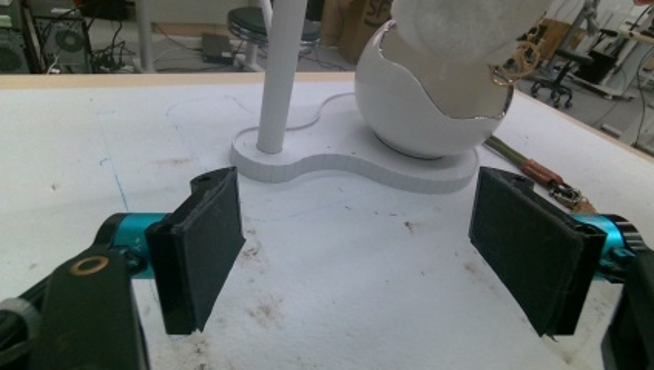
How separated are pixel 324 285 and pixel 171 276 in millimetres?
133

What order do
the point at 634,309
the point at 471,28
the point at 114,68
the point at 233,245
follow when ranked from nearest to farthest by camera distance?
the point at 634,309
the point at 233,245
the point at 471,28
the point at 114,68

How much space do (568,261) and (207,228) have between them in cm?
7.9

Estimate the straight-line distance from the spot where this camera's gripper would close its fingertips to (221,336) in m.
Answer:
0.097

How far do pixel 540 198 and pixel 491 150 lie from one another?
35.0 centimetres

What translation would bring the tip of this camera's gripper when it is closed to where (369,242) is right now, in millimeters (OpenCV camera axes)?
(19, 32, 115)

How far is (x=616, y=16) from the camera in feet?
11.190

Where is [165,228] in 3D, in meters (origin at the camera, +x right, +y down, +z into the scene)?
(-0.034, 0.009, 0.070)

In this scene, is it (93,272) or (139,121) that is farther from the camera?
(139,121)

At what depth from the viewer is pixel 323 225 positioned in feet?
0.760

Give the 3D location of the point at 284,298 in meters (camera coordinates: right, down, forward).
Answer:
(-0.023, 0.061, 0.181)

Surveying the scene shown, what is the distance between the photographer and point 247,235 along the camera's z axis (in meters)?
0.210

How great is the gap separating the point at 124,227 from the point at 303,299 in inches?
4.87

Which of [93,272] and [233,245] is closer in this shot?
[93,272]

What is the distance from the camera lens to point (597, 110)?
327.3 centimetres

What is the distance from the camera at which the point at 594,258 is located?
67 mm

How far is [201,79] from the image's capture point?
370mm

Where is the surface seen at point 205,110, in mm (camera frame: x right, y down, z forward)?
(-116, -72, 320)

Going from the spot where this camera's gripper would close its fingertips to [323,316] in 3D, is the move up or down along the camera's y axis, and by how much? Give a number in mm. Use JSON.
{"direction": "down", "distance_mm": 62}

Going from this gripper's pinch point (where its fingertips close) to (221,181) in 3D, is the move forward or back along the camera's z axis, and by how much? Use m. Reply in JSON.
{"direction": "back", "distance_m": 0.020}

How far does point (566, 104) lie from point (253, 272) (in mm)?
3933

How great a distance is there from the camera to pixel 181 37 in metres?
2.323

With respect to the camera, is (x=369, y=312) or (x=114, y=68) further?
(x=114, y=68)

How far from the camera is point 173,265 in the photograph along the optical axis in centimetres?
7.0

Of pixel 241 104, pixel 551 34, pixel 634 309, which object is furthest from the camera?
pixel 551 34

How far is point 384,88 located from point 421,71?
0.051 m

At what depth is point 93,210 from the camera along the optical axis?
0.197m
